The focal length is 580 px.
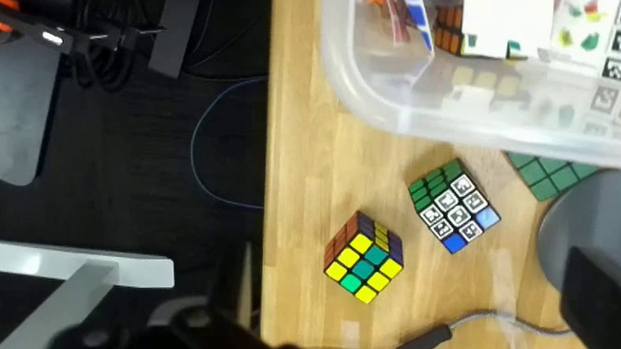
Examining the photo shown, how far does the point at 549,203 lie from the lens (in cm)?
55.7

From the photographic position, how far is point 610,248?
563 millimetres

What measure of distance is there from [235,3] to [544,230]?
881 millimetres

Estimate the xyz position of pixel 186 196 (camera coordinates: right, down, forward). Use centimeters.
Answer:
(-29.9, 5.4, 139.1)

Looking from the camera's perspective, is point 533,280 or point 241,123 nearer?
point 533,280

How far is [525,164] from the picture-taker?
1.618 ft

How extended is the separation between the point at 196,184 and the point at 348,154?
0.88 m

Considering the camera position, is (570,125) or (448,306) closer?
(570,125)

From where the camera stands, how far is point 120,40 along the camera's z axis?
22.77 inches

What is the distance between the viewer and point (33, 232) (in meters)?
1.46

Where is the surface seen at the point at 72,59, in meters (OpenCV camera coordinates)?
(-0.237, -0.115, 0.580)

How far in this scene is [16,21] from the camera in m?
0.49

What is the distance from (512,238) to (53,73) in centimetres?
46.7

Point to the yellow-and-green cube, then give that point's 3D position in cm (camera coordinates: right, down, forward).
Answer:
(363, 263), at (4.8, 8.1, 52.3)

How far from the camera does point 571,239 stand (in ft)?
1.85

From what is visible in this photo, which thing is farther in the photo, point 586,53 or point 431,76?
point 586,53

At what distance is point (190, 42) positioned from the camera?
1.22 meters

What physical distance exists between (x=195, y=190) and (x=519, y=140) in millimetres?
1180
